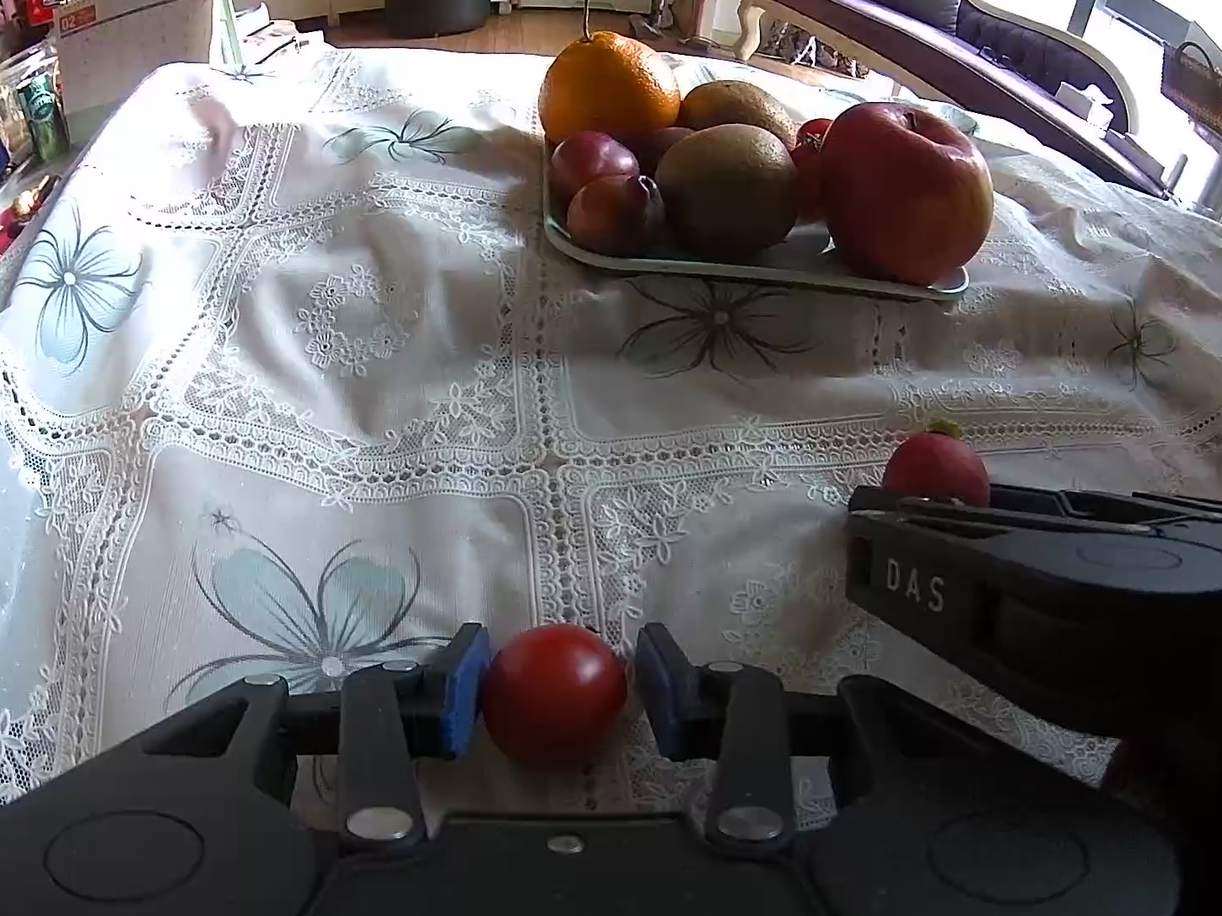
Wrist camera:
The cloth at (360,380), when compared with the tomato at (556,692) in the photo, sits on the left.
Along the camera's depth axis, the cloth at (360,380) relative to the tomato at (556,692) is farther.
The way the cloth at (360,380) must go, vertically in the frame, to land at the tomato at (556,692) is down.
